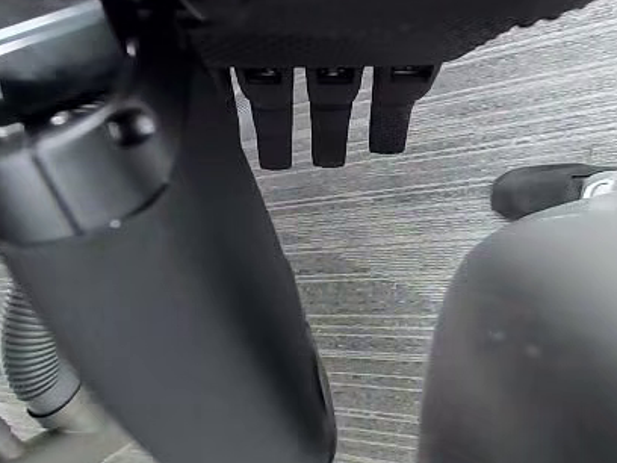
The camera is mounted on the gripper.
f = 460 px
Question: Estimate depth: pixel (x=517, y=451). (in cm) A rough figure will do. Answer in JSON.
Answer: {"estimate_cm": 9}

Question: Roughly how much farther back than pixel (x=372, y=35) is pixel (x=445, y=87), in cm? A rough figure will do. Answer in JSON.
Answer: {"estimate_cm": 50}

Question: Please estimate how far pixel (x=495, y=382) lies from pixel (x=372, y=35). (in cm) A rough figure will do. Answer in JSON.
Answer: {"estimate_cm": 7}

Question: If I drew a straight line from pixel (x=221, y=445) to pixel (x=245, y=44), how long would it be, in cm? A rough figure will do. Answer in JSON.
Answer: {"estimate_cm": 6}

Question: Figure out the depth difference between pixel (x=439, y=259) and the closer pixel (x=221, y=445)
(in cm) A rough figure will do. Answer in JSON.
Answer: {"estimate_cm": 52}

